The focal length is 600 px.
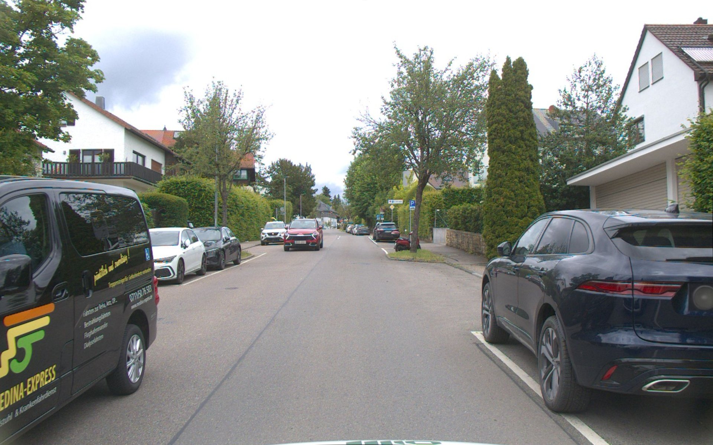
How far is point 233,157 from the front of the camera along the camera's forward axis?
25.6 m

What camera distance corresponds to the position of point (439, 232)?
1648 inches

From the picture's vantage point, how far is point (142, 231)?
5.75 m

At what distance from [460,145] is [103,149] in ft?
94.7

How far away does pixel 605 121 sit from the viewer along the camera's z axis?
75.9 feet

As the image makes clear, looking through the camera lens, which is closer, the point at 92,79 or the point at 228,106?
the point at 92,79

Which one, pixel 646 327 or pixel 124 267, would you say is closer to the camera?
pixel 646 327

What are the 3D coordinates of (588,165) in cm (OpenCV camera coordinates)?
(855, -193, 2266)

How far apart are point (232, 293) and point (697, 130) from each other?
30.8 feet

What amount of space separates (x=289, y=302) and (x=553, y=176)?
50.6ft

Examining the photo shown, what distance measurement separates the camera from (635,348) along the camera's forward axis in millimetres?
4162

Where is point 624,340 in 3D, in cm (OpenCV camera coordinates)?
(183, 81, 418)

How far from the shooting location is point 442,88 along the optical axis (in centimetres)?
2654

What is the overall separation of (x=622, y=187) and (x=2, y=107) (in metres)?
19.1

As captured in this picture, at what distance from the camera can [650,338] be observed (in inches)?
165

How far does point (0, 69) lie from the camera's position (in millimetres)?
14635

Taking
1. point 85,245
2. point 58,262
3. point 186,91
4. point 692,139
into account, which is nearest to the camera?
point 58,262

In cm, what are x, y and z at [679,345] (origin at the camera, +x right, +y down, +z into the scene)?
(218, 83, 412)

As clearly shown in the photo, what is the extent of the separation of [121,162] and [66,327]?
138 feet

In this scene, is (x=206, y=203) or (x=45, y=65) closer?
(x=45, y=65)

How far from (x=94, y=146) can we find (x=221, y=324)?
3862 centimetres

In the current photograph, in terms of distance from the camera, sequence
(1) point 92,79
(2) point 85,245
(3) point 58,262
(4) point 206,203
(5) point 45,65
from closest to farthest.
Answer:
1. (3) point 58,262
2. (2) point 85,245
3. (5) point 45,65
4. (1) point 92,79
5. (4) point 206,203

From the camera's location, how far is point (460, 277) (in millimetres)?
17561
